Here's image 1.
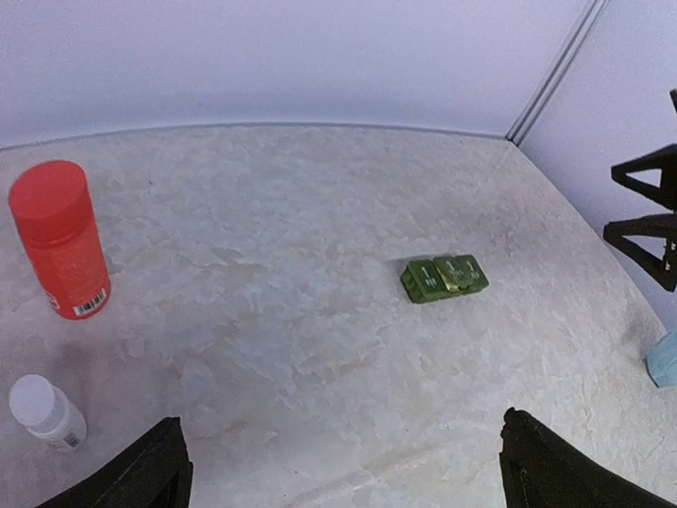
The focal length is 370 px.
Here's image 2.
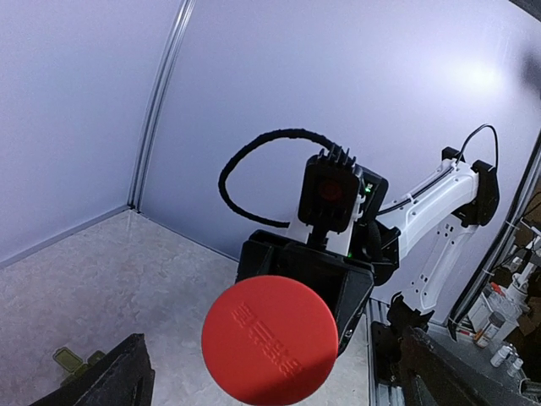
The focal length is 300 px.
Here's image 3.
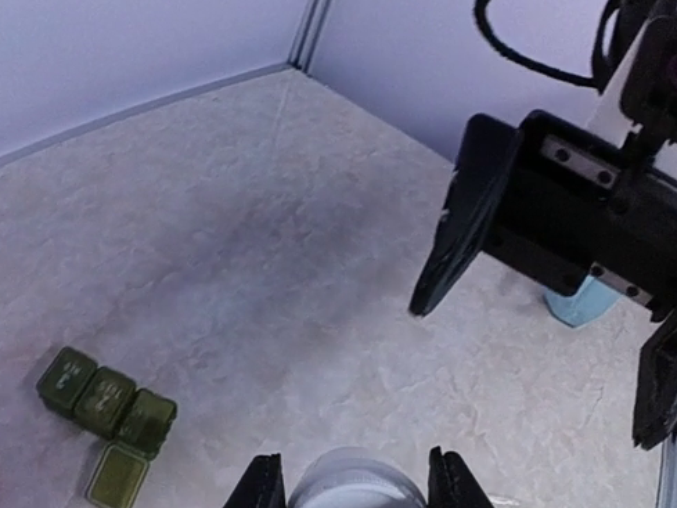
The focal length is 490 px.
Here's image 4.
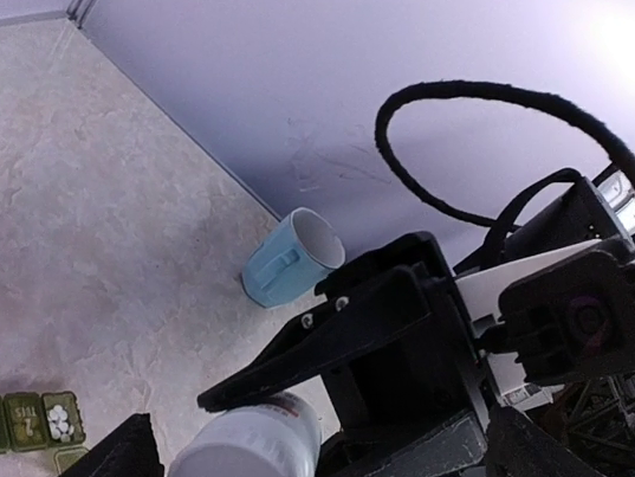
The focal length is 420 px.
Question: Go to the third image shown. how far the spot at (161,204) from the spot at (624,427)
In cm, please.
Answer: ~51.2 centimeters

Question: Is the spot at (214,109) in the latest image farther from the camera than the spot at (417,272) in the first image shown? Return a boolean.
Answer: True

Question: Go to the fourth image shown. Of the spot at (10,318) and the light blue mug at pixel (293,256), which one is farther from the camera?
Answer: The light blue mug at pixel (293,256)

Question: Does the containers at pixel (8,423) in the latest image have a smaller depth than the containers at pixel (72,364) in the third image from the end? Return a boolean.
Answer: True

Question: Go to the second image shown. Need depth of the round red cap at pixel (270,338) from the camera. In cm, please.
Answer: ~10.1 centimeters

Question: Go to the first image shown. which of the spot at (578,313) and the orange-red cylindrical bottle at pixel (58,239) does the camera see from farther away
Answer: The spot at (578,313)

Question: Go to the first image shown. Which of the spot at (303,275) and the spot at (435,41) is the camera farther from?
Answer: The spot at (435,41)

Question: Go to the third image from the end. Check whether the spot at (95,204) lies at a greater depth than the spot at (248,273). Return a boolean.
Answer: True

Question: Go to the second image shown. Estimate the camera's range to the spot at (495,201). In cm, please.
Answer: ~38.1 centimeters

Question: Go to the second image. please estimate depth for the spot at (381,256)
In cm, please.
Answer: ~31.1 centimeters

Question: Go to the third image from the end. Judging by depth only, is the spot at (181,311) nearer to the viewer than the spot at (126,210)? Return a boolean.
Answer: True

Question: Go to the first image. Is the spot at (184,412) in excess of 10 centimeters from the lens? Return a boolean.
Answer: True

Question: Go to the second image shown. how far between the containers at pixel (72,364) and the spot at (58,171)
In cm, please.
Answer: ~40.5 centimeters

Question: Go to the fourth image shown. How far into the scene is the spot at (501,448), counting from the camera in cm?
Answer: ~8.5 centimeters

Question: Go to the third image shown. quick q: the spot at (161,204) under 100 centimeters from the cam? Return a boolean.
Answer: True

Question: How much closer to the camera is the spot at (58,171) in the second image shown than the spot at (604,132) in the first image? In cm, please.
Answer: 9.6 centimeters

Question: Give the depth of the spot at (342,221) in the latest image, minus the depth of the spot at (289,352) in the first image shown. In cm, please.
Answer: 46.0 centimeters

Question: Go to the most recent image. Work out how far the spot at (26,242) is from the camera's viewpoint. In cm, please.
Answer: ~31.9 centimeters

